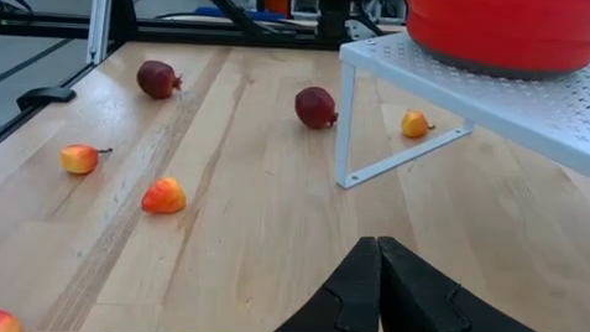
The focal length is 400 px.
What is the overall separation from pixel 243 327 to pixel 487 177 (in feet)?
0.952

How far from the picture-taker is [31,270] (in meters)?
0.305

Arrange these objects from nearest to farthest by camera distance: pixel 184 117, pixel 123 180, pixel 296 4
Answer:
pixel 123 180, pixel 184 117, pixel 296 4

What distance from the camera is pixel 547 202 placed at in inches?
14.46

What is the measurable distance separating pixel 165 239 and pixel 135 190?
0.079 metres

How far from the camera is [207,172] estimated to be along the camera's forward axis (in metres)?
0.410

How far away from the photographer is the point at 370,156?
0.435 m

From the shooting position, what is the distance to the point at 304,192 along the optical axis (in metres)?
0.382

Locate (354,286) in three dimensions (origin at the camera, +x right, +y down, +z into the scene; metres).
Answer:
(0.011, 0.022, 0.073)

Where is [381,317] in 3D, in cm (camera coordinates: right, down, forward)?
(1.9, 3.4, 8.7)

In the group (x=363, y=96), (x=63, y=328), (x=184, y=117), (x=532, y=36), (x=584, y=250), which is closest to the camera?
(x=532, y=36)

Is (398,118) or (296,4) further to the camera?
(296,4)

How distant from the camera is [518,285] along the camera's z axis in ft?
0.933

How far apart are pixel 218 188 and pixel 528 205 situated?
29.9cm

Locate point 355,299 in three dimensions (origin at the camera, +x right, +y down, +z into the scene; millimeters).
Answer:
(11, 23, 67)

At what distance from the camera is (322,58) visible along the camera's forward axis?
0.693m

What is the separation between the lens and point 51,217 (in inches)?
13.95

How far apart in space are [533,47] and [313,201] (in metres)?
0.216

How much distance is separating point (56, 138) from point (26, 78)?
276.5cm

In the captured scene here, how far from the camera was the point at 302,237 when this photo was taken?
1.090ft

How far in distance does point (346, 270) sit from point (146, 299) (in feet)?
0.796

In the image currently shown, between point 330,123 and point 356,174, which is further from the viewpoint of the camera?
point 330,123

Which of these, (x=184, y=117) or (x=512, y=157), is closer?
(x=512, y=157)
